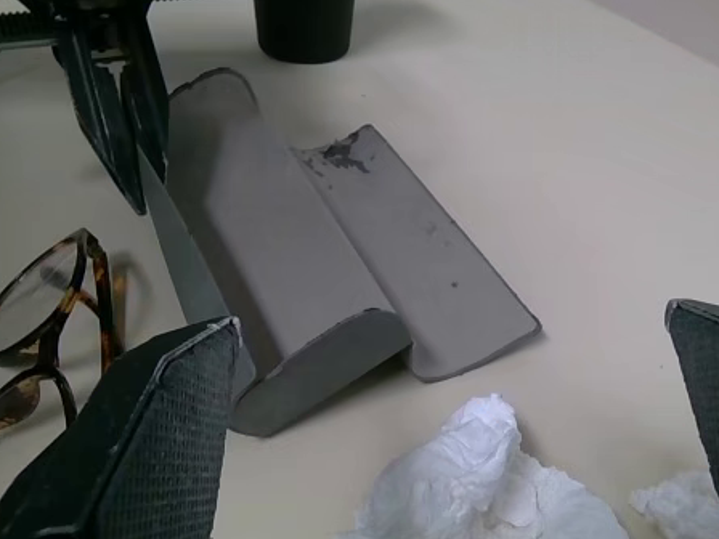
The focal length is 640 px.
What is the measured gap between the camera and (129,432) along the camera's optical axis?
0.065 metres

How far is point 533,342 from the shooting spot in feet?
0.772

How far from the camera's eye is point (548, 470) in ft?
0.574

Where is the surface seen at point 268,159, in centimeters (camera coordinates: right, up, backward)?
(-3.7, 4.6, -26.9)

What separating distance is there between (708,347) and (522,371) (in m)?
0.141

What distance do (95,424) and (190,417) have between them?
1.5 cm

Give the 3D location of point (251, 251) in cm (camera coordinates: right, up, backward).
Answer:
(-3.8, 0.7, -23.2)

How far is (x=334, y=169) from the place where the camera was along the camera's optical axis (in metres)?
0.305

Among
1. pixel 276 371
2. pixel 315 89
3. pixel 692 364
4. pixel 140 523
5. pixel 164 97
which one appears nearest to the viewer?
pixel 140 523

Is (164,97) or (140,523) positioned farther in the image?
(164,97)

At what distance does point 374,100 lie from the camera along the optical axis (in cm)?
37.7

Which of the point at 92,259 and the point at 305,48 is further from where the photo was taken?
the point at 305,48

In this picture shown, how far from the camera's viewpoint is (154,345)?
8.1 cm

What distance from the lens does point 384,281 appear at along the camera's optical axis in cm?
25.4

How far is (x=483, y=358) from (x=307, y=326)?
0.069 metres

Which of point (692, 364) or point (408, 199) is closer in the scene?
point (692, 364)

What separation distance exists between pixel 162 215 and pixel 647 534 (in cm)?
18.6

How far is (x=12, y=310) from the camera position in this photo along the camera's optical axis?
232 millimetres

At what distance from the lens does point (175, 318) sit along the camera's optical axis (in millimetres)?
233

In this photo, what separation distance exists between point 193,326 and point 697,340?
0.072 metres

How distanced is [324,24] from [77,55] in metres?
0.196

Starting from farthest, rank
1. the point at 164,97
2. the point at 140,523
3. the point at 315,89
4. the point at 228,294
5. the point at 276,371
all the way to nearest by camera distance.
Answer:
the point at 315,89
the point at 164,97
the point at 228,294
the point at 276,371
the point at 140,523

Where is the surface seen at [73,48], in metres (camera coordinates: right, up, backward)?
(-0.104, 0.081, -0.240)
